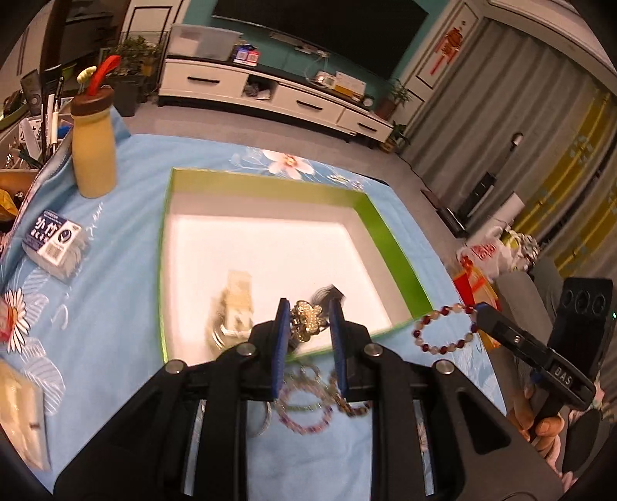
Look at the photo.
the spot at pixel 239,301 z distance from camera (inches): 6.9
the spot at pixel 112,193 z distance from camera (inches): 9.3
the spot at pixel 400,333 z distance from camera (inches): 11.8
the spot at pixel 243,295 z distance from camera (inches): 7.1
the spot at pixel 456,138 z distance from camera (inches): 76.1
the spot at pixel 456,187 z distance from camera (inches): 79.1
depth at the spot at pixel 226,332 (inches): 6.2
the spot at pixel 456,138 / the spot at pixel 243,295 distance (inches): 103.3
